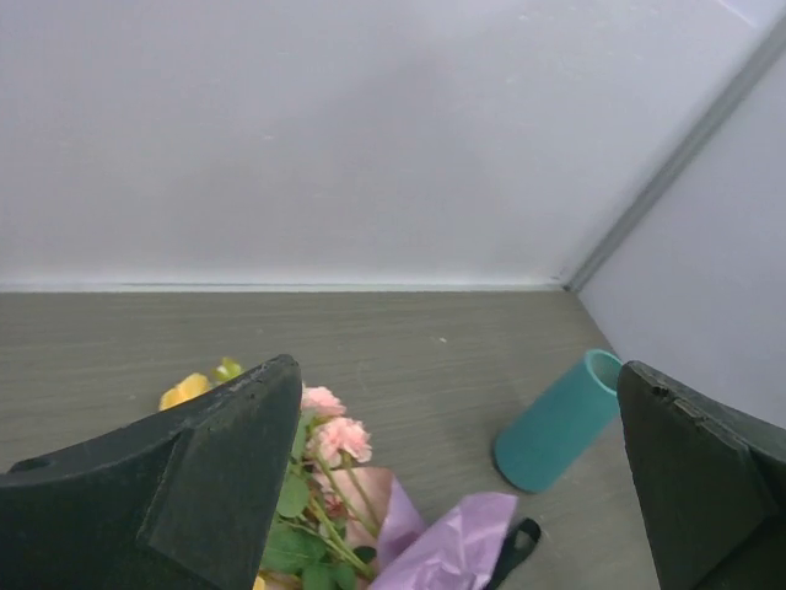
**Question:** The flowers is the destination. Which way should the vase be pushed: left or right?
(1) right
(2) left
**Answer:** 2

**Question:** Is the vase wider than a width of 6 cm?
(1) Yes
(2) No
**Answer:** 1

